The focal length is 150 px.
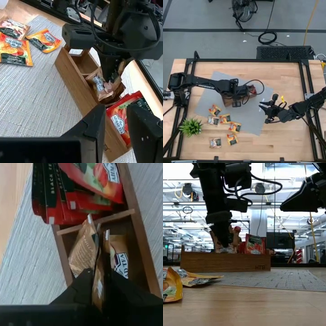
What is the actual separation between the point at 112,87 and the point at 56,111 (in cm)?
10.8

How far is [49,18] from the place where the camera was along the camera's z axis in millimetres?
509

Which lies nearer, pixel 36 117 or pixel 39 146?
pixel 39 146

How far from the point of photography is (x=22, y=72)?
11.54 inches

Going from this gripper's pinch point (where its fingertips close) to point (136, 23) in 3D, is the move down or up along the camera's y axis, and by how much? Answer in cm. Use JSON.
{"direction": "up", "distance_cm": 9.7}

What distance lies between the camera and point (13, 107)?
0.783ft

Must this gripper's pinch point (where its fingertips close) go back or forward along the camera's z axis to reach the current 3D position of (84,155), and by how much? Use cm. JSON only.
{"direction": "back", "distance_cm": 6.9}

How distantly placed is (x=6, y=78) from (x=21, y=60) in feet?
0.181

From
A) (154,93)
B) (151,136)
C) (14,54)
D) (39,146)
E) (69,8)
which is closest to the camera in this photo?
(39,146)

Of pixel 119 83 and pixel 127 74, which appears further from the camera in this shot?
pixel 127 74

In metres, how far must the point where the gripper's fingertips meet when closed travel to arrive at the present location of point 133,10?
0.147

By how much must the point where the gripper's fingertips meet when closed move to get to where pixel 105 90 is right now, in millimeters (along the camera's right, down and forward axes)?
(17, -2, 154)

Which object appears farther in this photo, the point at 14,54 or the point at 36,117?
the point at 14,54

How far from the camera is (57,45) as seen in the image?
0.404m

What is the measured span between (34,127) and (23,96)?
58 mm

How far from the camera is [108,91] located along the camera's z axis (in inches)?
10.15

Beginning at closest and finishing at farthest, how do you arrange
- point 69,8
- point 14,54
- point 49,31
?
point 14,54 → point 49,31 → point 69,8

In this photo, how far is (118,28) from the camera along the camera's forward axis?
20.1cm

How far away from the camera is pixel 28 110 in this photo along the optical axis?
24.6 cm

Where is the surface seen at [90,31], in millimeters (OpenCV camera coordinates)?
(12, -71, 206)

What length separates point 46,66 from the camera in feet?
1.104

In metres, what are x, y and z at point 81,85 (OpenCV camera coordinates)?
(0.001, 0.007, 0.286)

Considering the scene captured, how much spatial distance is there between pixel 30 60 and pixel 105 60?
0.165 meters

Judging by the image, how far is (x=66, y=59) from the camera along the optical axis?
1.029 ft

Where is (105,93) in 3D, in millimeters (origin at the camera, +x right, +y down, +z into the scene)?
(44, 21, 259)

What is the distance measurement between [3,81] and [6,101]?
0.132 feet
